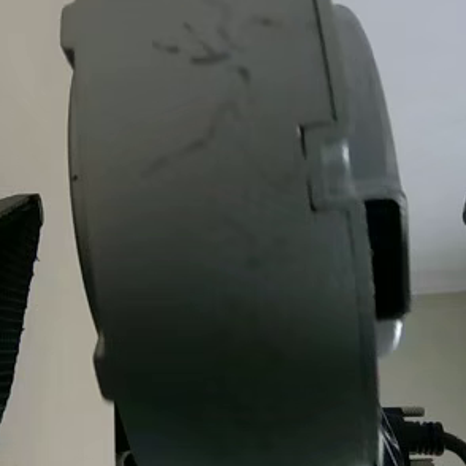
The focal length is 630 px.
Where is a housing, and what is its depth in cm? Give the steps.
Location: (203, 192)
Edge pixels: (78, 244), (403, 196)
Apparent span = sqrt((403 - 78)^2 + (244 - 196)^2) = 329 px
True span ≈ 4.1 cm
Distance from the camera = focal length * true span / apparent span = 630 * 4.1 / 329 = 7.9 cm
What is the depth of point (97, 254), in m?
0.073
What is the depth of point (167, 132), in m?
0.078
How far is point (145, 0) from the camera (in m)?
0.087
